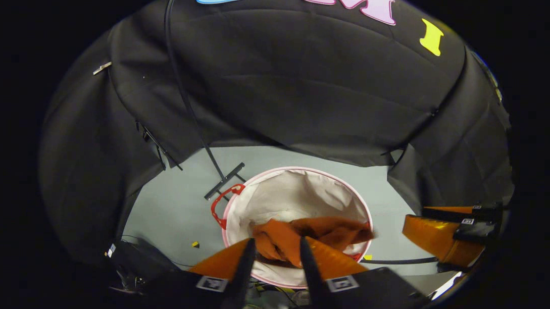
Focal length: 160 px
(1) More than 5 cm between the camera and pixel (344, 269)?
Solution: Yep.
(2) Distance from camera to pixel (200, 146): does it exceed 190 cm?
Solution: Nope.
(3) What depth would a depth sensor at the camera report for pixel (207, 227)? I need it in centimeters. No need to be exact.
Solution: 79 cm.
